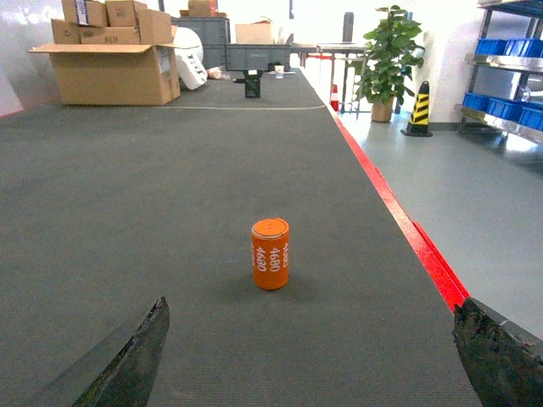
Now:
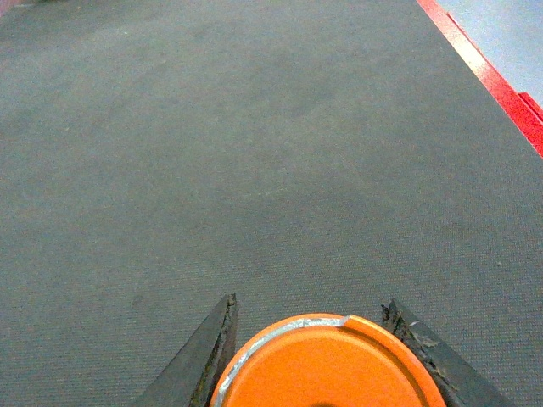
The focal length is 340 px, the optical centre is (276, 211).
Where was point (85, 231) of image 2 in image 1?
[72, 271]
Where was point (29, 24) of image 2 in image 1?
[49, 120]
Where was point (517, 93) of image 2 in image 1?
[411, 222]
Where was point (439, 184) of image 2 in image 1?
[351, 268]
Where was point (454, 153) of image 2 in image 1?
[364, 252]
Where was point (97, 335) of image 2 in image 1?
[70, 343]
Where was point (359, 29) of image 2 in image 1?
[314, 167]
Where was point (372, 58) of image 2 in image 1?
[319, 186]
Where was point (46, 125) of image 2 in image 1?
[50, 193]
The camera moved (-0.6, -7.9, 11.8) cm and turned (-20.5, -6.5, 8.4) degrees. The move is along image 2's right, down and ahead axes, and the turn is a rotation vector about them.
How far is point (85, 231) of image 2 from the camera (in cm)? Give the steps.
Same point in image 1: (72, 271)
Lens distortion: small
With the camera's turn undone = (72, 271) rotated by (20.5, 6.5, -8.4) degrees = (125, 173)
Disparity in y = 173 - 231 = -58 px
Pixels from centre = 173 - 211 = -38 px
Depth = (focal length * move down - pixels from centre * move ahead) / disparity = (340 * (-7.9) - (-38) * 11.8) / (-58) = (-2686 - (-448.4)) / (-58) = -2237.6 / (-58) = 38.6 cm
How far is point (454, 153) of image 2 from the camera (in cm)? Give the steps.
Same point in image 1: (364, 252)
Lens distortion: small
With the camera's turn undone = (364, 252) rotated by (20.5, 6.5, -8.4) degrees = (406, 111)
Disparity in x = 406 - 454 = -48 px
Pixels from centre = 406 - 276 = 130 px
Depth = (focal length * move right - pixels from centre * move ahead) / disparity = (340 * (-0.6) - 130 * 11.8) / (-48) = (-204 - 1534) / (-48) = -1738 / (-48) = 36.2 cm
